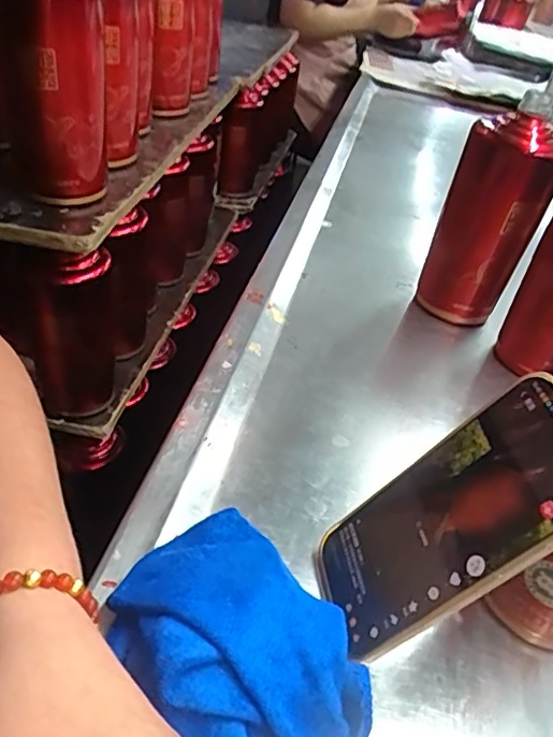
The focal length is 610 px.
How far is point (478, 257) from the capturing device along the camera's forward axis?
21.19 inches

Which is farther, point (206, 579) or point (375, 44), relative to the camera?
point (375, 44)

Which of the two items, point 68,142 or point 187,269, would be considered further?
point 187,269

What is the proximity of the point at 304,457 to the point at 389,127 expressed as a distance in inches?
30.86

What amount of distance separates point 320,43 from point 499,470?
1219 millimetres

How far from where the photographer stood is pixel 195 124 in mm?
763

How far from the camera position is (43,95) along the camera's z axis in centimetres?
46.6

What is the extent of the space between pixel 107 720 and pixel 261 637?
0.11 m

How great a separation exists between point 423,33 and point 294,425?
1.05 meters

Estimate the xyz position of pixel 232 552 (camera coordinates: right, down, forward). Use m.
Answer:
(-0.023, 0.096, 0.317)

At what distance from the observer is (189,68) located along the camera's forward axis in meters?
0.72

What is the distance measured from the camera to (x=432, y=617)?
277 mm

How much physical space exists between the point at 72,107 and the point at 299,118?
42.37 inches

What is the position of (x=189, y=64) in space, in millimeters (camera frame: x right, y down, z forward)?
(-101, -349, 720)

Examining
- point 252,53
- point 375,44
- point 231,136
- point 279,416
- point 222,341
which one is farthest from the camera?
point 375,44

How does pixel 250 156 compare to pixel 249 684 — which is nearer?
pixel 249 684

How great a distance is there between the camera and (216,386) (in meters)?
0.45

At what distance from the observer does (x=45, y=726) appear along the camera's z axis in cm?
15.9

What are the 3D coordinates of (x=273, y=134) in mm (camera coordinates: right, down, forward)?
(-7, -466, 1244)

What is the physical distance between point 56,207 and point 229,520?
331 mm

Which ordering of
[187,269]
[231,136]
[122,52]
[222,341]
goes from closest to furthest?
1. [222,341]
2. [122,52]
3. [187,269]
4. [231,136]

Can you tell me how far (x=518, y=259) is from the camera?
0.55 metres

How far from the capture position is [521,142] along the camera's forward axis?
1.612ft
